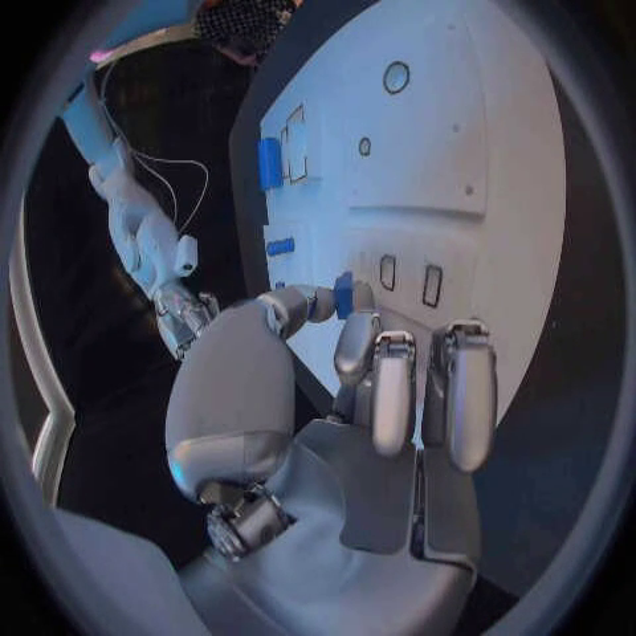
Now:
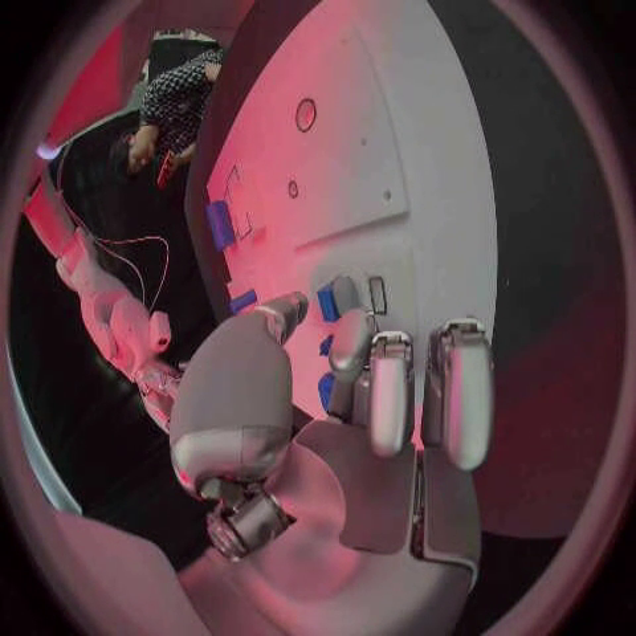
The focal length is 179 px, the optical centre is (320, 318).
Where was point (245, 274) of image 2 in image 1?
[287, 221]
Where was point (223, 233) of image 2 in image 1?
[270, 173]
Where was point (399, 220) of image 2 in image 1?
[473, 219]
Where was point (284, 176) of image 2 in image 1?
[357, 131]
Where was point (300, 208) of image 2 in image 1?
[367, 169]
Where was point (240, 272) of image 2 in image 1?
[281, 217]
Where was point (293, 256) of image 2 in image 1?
[348, 215]
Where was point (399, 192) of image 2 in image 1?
[481, 192]
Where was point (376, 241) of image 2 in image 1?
[445, 232]
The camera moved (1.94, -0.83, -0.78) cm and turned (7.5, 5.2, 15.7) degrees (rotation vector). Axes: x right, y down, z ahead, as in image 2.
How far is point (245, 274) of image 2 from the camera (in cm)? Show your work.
Match in image 1: (287, 221)
Lens distortion: too large to triangulate
Depth ≈ 26.3 cm
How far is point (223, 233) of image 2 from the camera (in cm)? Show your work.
Match in image 1: (270, 173)
Lens distortion: too large to triangulate
Depth ≈ 23.2 cm
